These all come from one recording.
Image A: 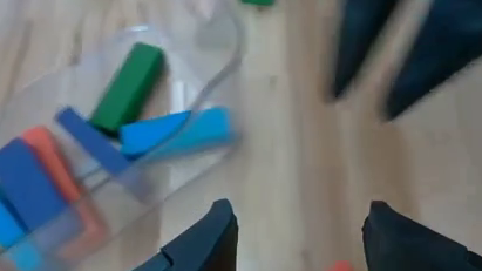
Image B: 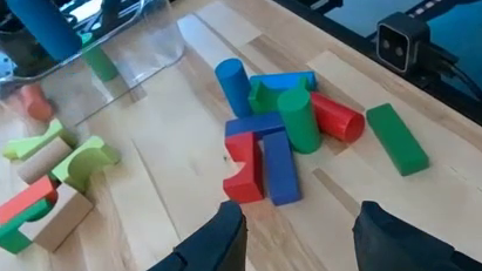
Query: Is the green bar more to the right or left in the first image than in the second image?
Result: Left.
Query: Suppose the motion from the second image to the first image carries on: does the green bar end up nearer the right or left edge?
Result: Left.
